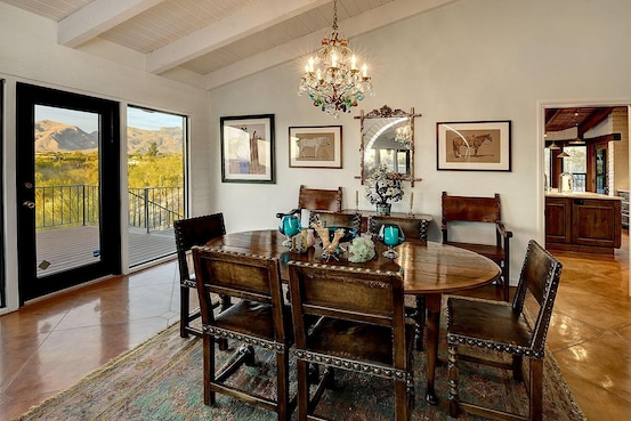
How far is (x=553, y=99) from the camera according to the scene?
157 inches

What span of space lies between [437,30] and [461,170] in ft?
5.45

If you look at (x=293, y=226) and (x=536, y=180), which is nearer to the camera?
(x=293, y=226)

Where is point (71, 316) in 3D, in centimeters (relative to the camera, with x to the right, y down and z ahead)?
(-216, 94, 324)

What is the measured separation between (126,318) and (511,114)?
4443mm

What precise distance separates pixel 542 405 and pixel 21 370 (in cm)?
311

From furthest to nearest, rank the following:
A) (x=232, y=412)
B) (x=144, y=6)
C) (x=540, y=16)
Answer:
(x=540, y=16) → (x=144, y=6) → (x=232, y=412)

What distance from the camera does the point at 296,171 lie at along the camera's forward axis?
205 inches

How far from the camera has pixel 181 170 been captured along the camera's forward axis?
5.46 m

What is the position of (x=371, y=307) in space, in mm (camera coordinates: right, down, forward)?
(231, 403, 1517)

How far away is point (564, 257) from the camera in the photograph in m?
5.50

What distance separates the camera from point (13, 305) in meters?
3.34

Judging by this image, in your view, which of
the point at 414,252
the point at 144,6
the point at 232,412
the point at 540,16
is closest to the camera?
the point at 232,412

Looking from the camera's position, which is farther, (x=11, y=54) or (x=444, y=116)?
(x=444, y=116)

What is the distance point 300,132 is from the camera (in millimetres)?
5119

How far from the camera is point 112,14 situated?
3.28 metres

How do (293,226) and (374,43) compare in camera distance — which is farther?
(374,43)

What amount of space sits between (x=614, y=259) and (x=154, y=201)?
6701 millimetres

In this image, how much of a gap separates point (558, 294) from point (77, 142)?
5355 millimetres

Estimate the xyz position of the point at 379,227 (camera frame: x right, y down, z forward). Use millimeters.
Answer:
(554, 152, 3203)

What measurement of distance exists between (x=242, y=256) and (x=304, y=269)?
1.12 ft

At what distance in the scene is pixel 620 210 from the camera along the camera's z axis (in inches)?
212

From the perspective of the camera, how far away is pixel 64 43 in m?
3.61
